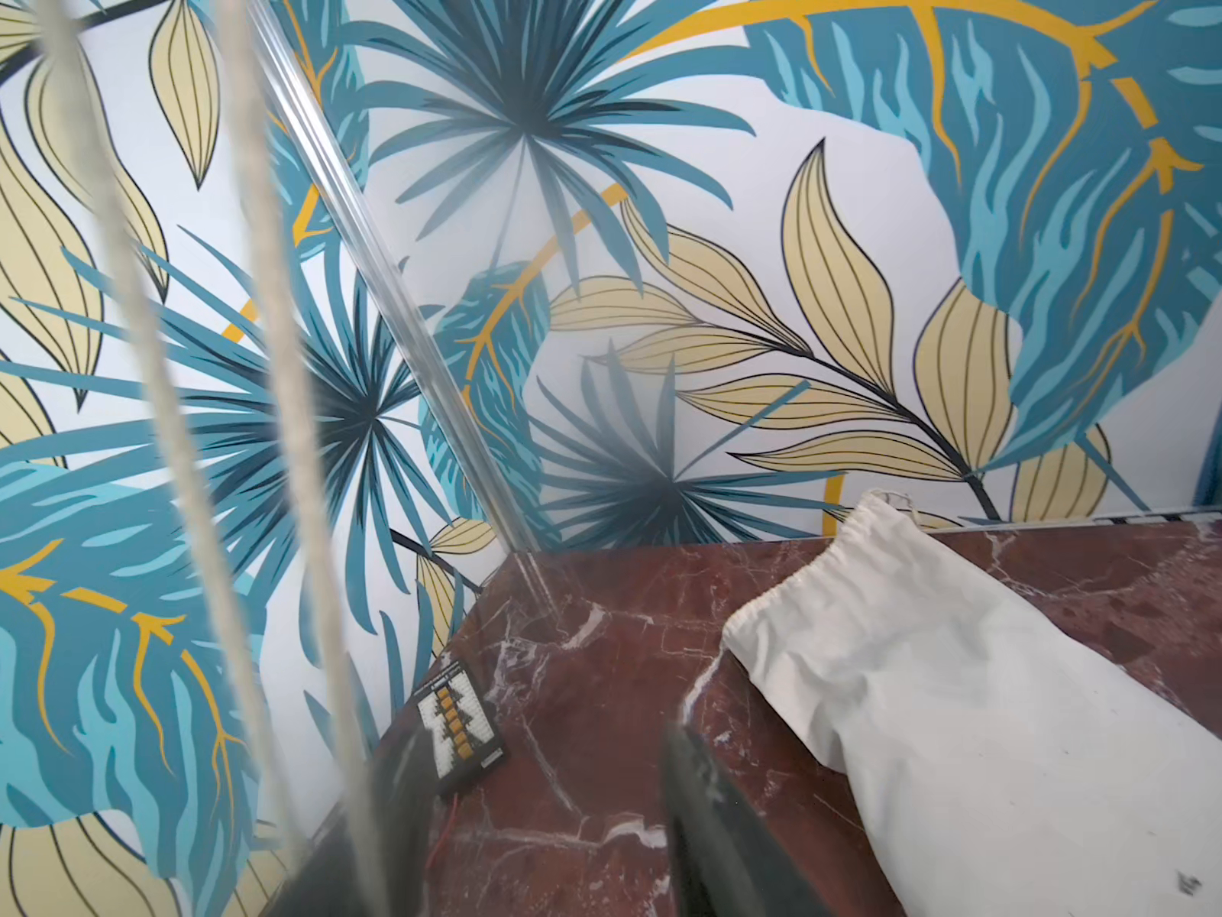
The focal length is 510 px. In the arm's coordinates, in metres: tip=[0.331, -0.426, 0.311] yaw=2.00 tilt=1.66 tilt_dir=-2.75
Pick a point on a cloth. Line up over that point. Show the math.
Cloth: at (1046, 794)
Going straight down, the gripper lands: below the image
Error right in the image ≈ 0.155 m
Error up in the image ≈ 0.094 m
Image right, in the arm's axes = (cos(yaw), sin(yaw)) = (cos(2.00), sin(2.00)) = (-0.416, 0.909)
Image up, in the arm's axes = (-sin(yaw), cos(yaw)) = (-0.909, -0.416)
Move = error right × image right + error up × image up = 0.155 × (-0.416, 0.909) + 0.094 × (-0.909, -0.416) = (-0.150, 0.102) m
Target = tip + move = (0.331, -0.426) + (-0.150, 0.102) = (0.181, -0.324) m
Distance to move = √((-0.150)² + 0.102²) = 0.181 m
Already lined up (within 0.02 m)? 0.181 ≥ 0.02, so no
